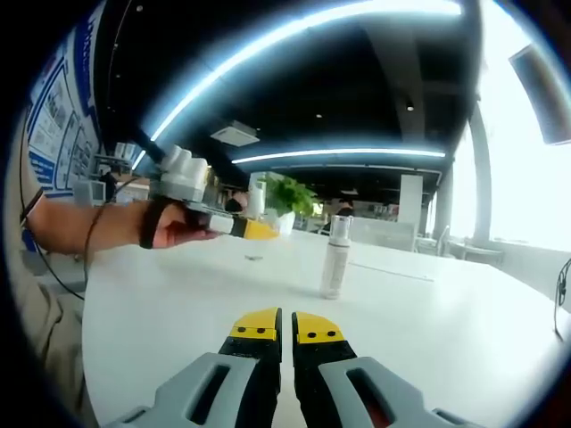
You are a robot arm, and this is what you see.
The depth of the point at (180, 167) is 0.7 feet.
The distance between the lens and the point at (434, 166) is 12.1 feet.
Taking depth into account, the point at (180, 167) and the point at (411, 311) are 1.3 feet apart.
